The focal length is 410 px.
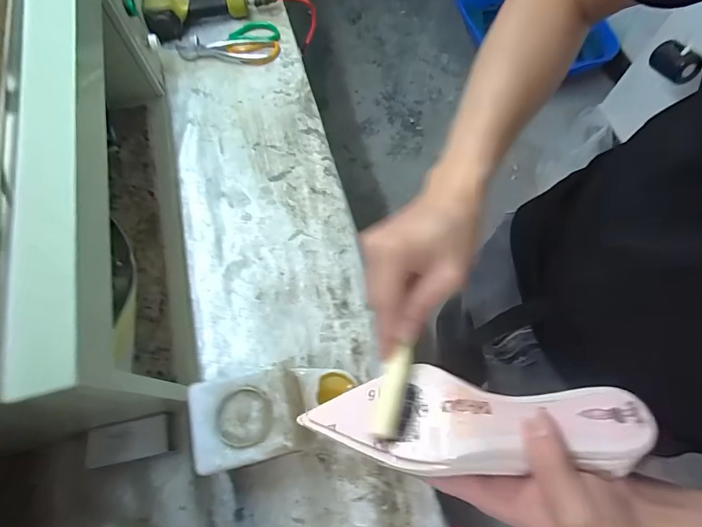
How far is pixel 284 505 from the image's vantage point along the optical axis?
0.54 meters

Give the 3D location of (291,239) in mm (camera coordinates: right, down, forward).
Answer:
(-98, -40, 676)

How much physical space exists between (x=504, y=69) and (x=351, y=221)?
0.39 m

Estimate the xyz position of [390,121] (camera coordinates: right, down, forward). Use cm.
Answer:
(14.2, -51.3, 148.8)

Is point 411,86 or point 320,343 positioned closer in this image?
point 320,343

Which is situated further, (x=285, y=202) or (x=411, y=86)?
(x=411, y=86)

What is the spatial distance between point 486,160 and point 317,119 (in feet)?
1.64

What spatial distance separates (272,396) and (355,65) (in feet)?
4.90

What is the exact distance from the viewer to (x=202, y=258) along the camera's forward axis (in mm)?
660

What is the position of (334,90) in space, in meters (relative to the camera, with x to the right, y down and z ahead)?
(-0.064, -0.664, 1.583)

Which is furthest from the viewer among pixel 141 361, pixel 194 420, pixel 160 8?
pixel 160 8

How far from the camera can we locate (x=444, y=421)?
0.28m

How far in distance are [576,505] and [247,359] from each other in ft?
1.50

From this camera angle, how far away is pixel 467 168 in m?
0.34

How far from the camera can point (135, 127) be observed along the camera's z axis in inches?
28.12

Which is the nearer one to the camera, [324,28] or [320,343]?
[320,343]

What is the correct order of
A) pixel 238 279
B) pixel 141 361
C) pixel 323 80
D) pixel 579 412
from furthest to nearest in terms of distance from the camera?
pixel 323 80
pixel 238 279
pixel 141 361
pixel 579 412

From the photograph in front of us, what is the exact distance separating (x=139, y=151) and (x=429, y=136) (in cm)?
108.5

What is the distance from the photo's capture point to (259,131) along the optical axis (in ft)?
2.45

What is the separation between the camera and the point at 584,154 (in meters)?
1.33

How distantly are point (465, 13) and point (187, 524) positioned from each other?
1.82 metres

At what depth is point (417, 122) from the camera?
1528 millimetres

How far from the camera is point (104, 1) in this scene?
601mm
